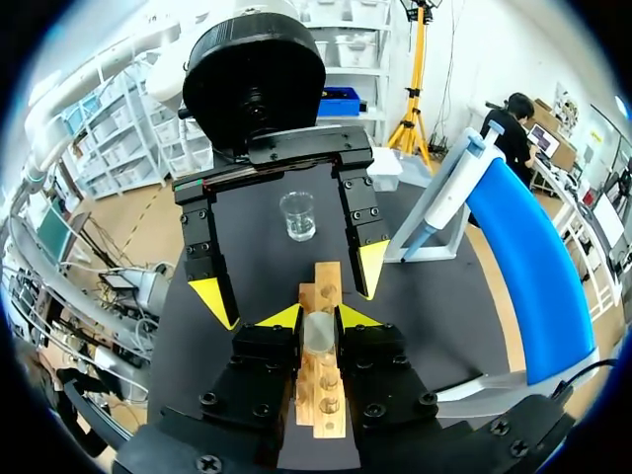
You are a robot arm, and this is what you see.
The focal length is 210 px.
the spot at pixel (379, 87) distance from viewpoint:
1687 mm
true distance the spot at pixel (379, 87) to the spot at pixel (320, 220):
1970 mm
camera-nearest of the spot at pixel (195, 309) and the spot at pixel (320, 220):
The spot at pixel (195, 309)
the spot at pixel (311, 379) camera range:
245 mm
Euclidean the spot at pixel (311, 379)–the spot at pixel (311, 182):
473 mm
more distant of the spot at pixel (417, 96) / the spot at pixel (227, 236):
The spot at pixel (417, 96)
